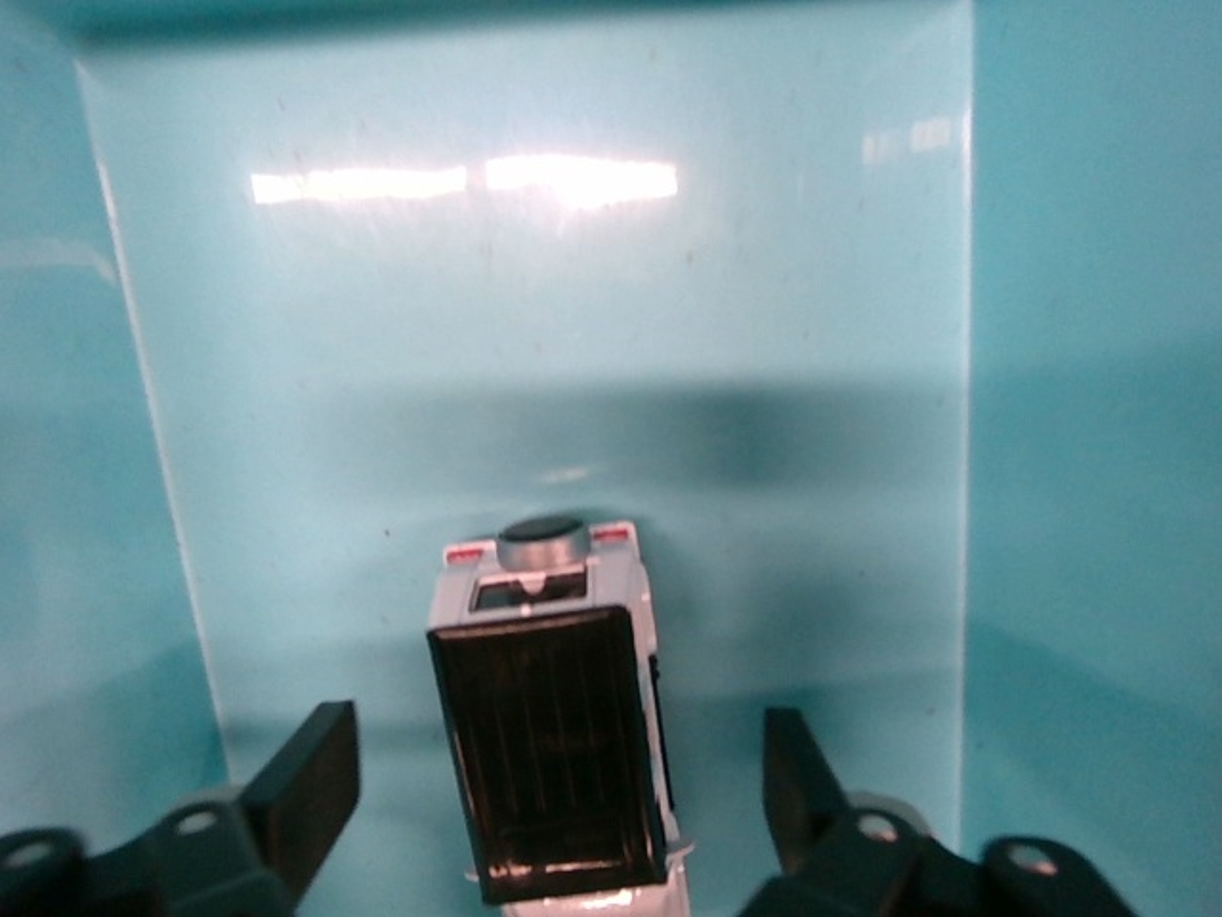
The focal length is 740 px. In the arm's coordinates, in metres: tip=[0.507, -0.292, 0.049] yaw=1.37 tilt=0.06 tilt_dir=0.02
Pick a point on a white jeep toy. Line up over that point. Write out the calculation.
White jeep toy: at (550, 746)
Going straight down, the gripper lands at: (567, 730)
Offset right in the image ≈ -0.004 m
Offset up in the image ≈ -0.001 m
Image right, in the arm's axes = (cos(yaw), sin(yaw)) = (cos(1.37), sin(1.37)) = (0.199, 0.980)
Image up, in the arm's axes = (-sin(yaw), cos(yaw)) = (-0.980, 0.199)
Move = offset right × image right + offset up × image up = -0.004 × (0.199, 0.980) + (-0.001) × (-0.980, 0.199) = (0.000, -0.004) m
Goal = tip + move = (0.507, -0.292) + (0.000, -0.004) = (0.507, -0.296) m
Length of the move = √(0.000² + (-0.004)²) = 0.004 m
Lined up already (within 0.02 m)? 0.004 < 0.02, so yes
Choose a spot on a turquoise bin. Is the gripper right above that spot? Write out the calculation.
Turquoise bin: at (1070, 480)
Going straight down, the gripper lands at: (567, 730)
Offset right in the image ≈ 0.115 m
Offset up in the image ≈ 0.052 m
Image right, in the arm's axes = (cos(yaw), sin(yaw)) = (cos(1.37), sin(1.37)) = (0.199, 0.980)
Image up, in the arm's axes = (-sin(yaw), cos(yaw)) = (-0.980, 0.199)
Move = offset right × image right + offset up × image up = 0.115 × (0.199, 0.980) + 0.052 × (-0.980, 0.199) = (-0.028, 0.123) m
Goal = tip + move = (0.507, -0.292) + (-0.028, 0.123) = (0.479, -0.169) m
Length of the move = √((-0.028)² + 0.123²) = 0.126 m
Lined up (within 0.02 m)? 0.126 ≥ 0.02, so no
